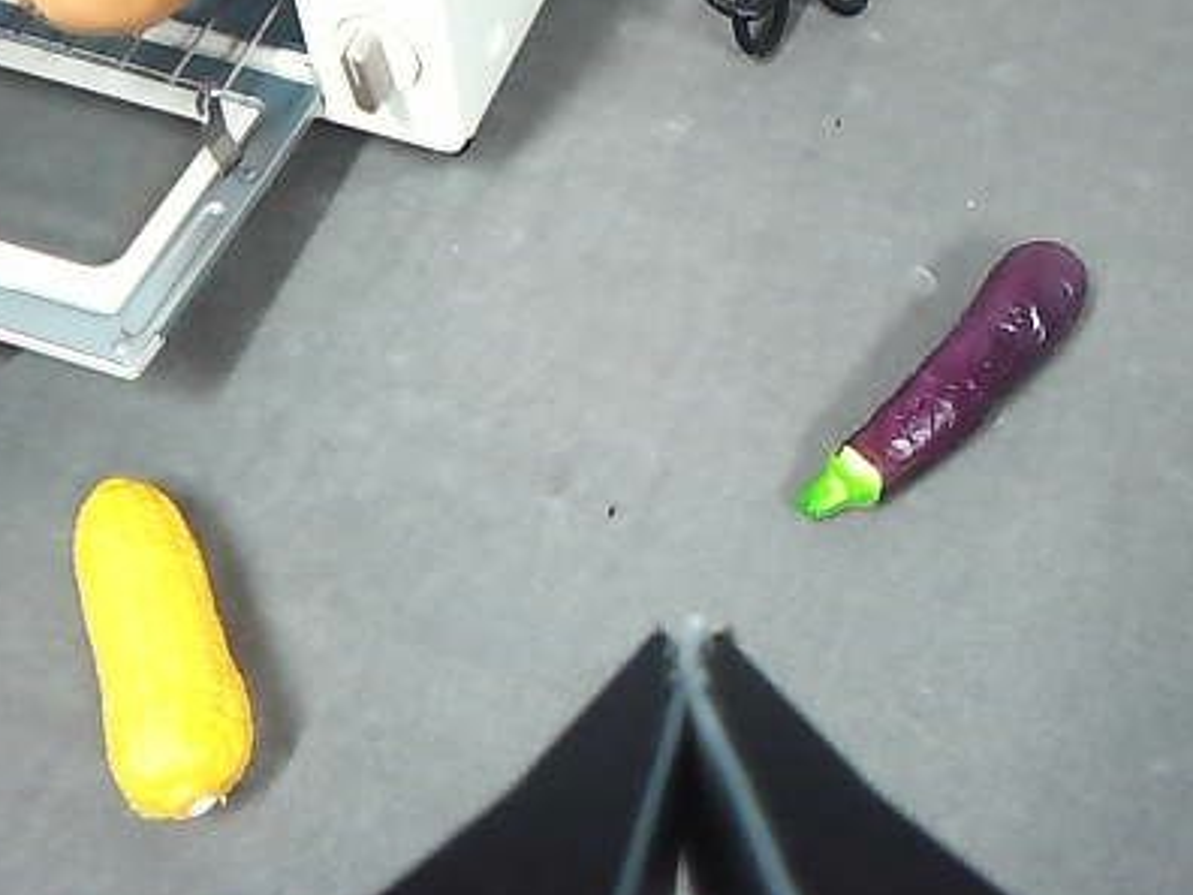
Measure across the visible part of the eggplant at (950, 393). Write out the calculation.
Real size ≈ 3.2 cm
Endpoints: (923, 369), (982, 420)
Size in pixels = √((982 - 923)² + (420 - 369)²) = 78 px
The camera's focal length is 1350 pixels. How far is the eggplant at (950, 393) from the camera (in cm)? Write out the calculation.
Distance from the camera = focal length · real size / size in pixels = 1350 · 3.2 / 78 = 55.4 cm
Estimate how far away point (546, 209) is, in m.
0.62
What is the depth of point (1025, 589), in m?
0.54
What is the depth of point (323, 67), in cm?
57.1
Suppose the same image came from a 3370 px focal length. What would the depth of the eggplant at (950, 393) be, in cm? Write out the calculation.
Distance from the camera = focal length · real size / size in pixels = 3370 · 3.2 / 78 = 138.3 cm
